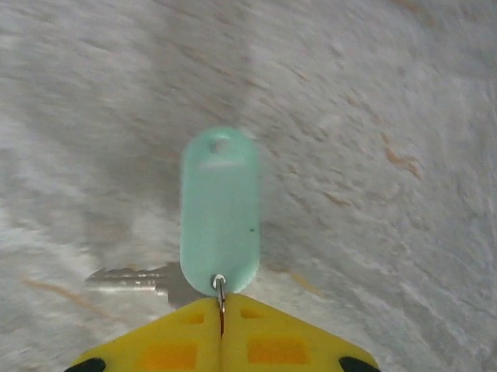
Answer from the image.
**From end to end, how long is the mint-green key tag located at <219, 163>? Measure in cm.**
about 4.3 centimeters

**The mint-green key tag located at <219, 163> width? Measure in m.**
about 0.022 meters

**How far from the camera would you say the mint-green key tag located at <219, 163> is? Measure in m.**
about 0.112 meters

